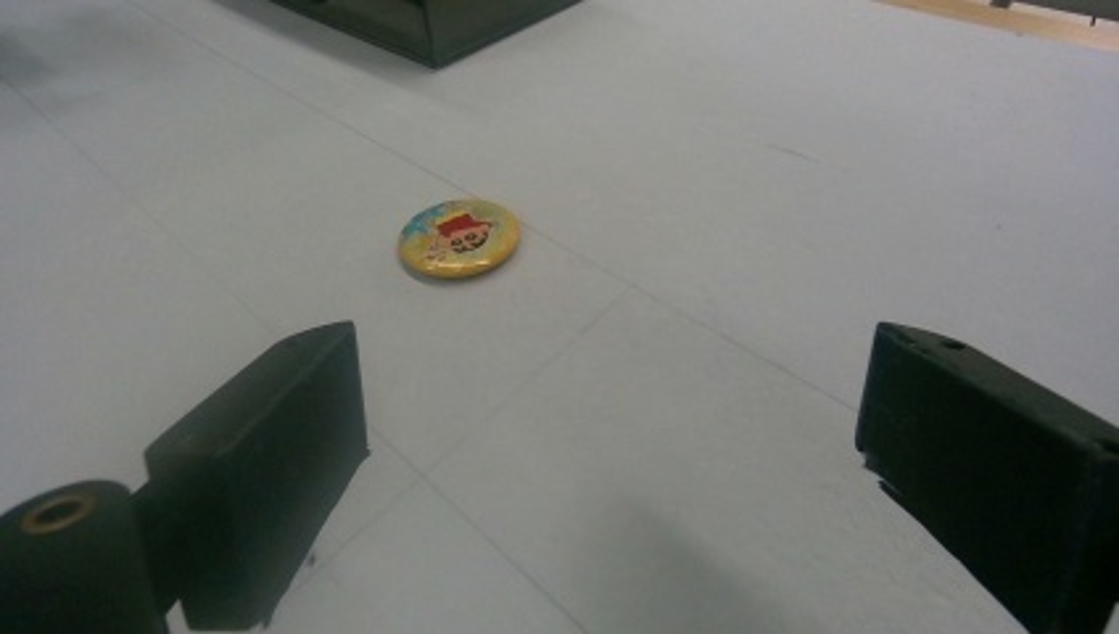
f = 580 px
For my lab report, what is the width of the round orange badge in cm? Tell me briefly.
Edge to edge, the round orange badge spans 4.3 cm.
